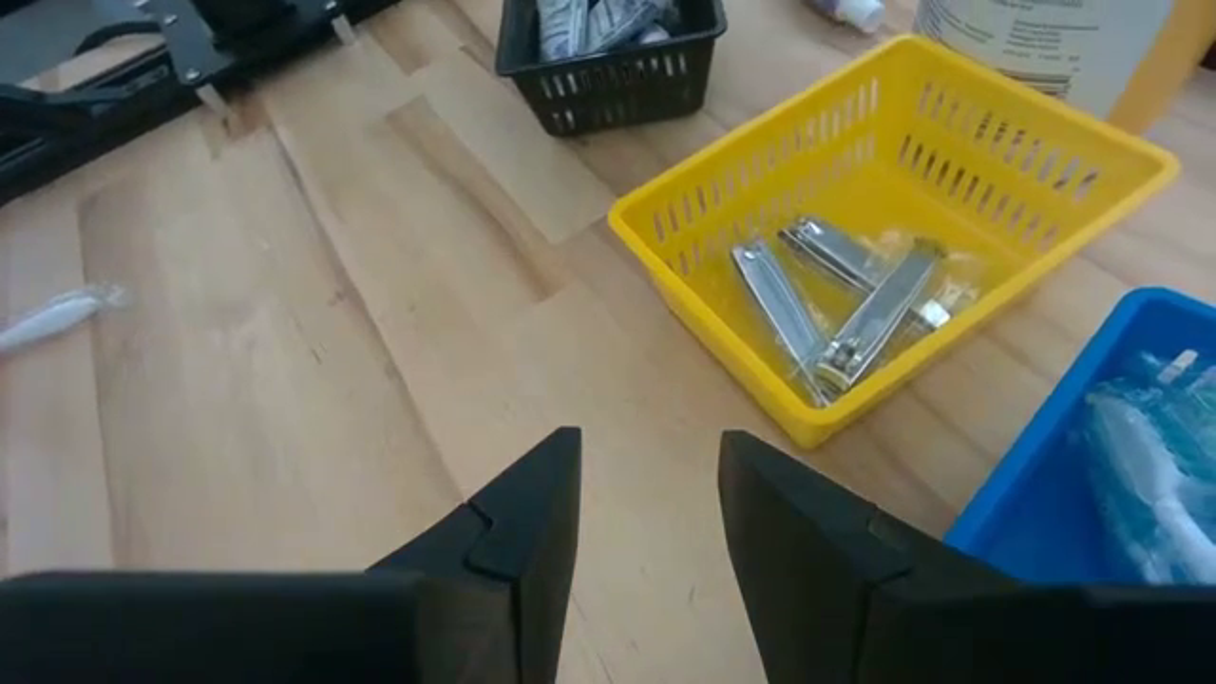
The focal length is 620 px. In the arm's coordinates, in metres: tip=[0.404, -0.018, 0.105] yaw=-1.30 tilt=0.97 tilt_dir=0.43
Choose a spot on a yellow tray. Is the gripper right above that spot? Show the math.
Yellow tray: at (1064, 181)
Where the gripper would land: (711, 596)
Offset right in the image ≈ 0.143 m
Offset up in the image ≈ 0.130 m
Image right, in the arm's axes = (cos(yaw), sin(yaw)) = (cos(-1.30), sin(-1.30)) = (0.267, -0.964)
Image up, in the arm's axes = (-sin(yaw), cos(yaw)) = (0.964, 0.267)
Move = offset right * image right + offset up * image up = 0.143 * (0.267, -0.964) + 0.130 * (0.964, 0.267) = (0.164, -0.103) m
Target = tip + move = (0.404, -0.018) + (0.164, -0.103) = (0.568, -0.121) m
Length of the move = sqrt(0.164^2 + (-0.103)^2) = 0.194 m
Lined up (within 0.02 m)? 0.194 >= 0.02, so no
